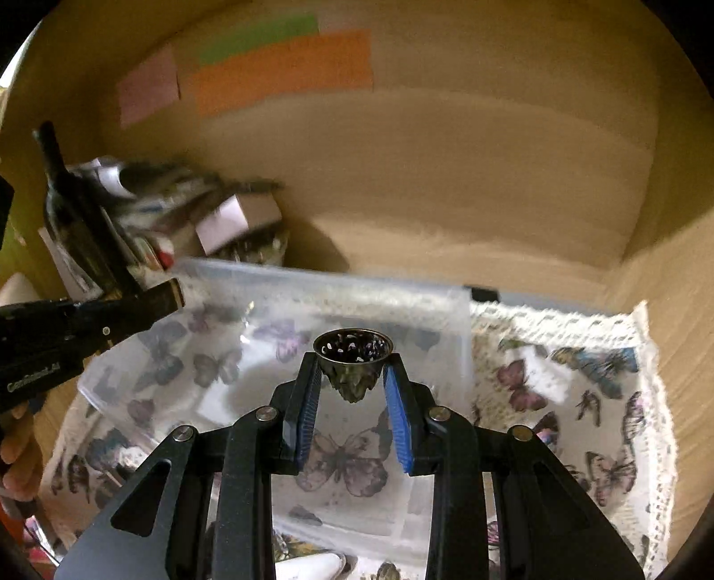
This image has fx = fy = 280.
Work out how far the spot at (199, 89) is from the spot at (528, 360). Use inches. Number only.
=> 17.7
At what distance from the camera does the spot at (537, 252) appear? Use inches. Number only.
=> 10.1
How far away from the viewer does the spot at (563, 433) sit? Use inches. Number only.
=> 5.9
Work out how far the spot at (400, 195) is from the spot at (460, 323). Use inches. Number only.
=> 6.4
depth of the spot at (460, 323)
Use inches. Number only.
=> 6.2
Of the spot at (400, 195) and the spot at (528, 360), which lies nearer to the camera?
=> spot at (528, 360)
